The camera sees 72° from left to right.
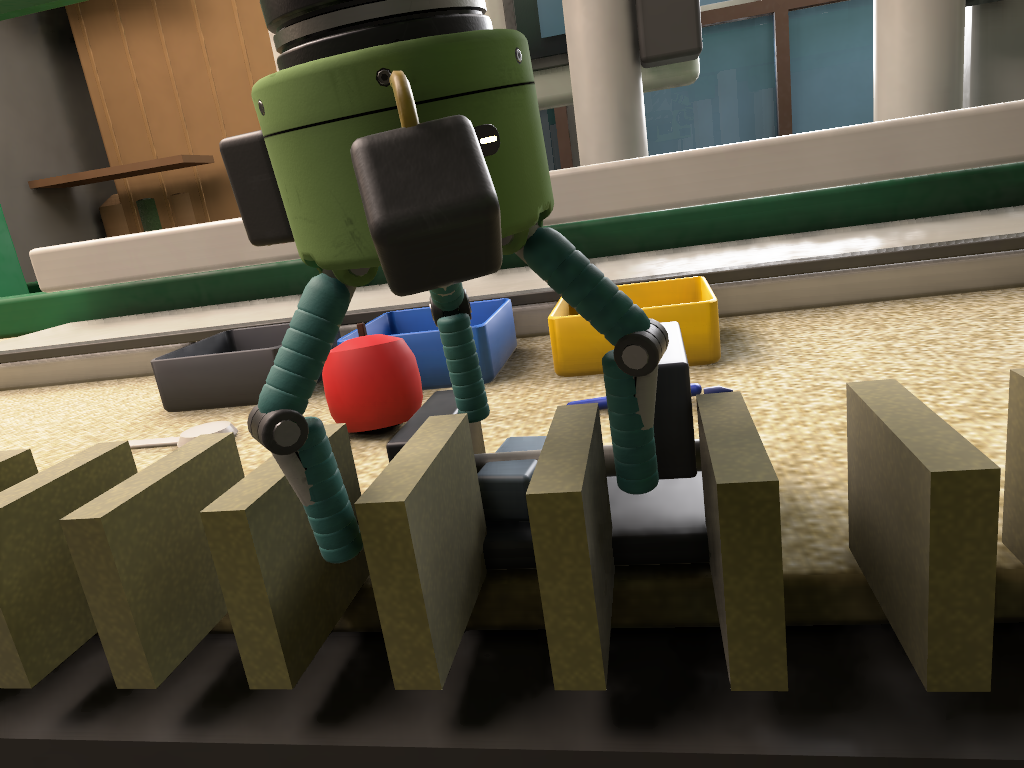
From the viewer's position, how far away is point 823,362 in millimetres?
508

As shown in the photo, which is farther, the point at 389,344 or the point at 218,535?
the point at 389,344

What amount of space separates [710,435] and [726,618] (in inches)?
2.20

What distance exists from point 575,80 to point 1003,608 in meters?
1.11

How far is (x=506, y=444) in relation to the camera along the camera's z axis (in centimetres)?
33.7

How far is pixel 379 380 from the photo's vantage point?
47.2 centimetres

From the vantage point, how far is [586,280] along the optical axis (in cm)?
21.0

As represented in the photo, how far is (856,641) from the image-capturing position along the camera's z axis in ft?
0.84

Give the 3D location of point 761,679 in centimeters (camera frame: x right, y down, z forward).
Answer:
(7.3, 8.6, 20.7)

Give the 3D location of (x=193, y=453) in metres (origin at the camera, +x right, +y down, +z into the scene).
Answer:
(-0.129, 0.028, 0.286)

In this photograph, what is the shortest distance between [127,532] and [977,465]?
10.27 inches

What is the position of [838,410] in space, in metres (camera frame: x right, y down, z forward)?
(0.191, 0.016, 0.414)

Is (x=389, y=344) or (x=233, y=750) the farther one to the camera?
(x=389, y=344)

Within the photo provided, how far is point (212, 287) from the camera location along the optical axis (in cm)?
116.1

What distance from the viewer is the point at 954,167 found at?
847 millimetres

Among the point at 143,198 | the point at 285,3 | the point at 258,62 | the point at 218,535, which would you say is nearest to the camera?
the point at 285,3

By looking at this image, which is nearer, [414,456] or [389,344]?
[414,456]

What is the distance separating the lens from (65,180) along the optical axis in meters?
2.96

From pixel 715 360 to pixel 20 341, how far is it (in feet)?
3.38

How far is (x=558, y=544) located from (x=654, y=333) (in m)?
0.07

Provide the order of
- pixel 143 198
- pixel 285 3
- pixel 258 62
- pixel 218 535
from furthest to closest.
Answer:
pixel 143 198
pixel 258 62
pixel 218 535
pixel 285 3

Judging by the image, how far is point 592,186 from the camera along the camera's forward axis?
0.92m

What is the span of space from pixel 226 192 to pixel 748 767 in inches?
133.25
